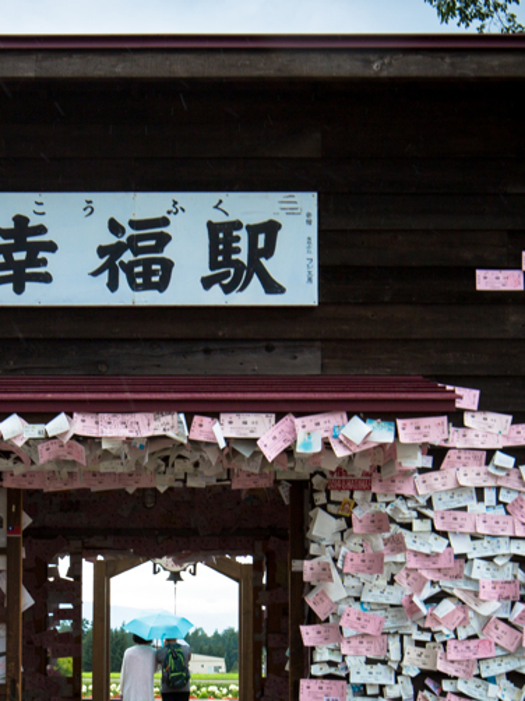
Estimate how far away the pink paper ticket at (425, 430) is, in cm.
562.9
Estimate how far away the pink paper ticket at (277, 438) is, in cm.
553.5
